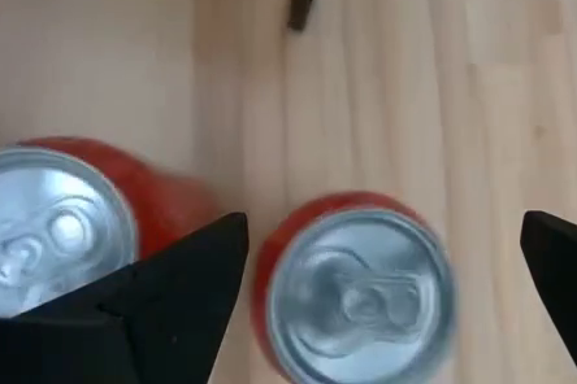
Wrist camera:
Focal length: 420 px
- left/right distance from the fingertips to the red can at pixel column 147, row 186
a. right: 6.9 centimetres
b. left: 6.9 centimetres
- b.
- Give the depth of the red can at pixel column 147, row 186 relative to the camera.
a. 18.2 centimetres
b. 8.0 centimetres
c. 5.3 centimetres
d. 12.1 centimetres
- d.
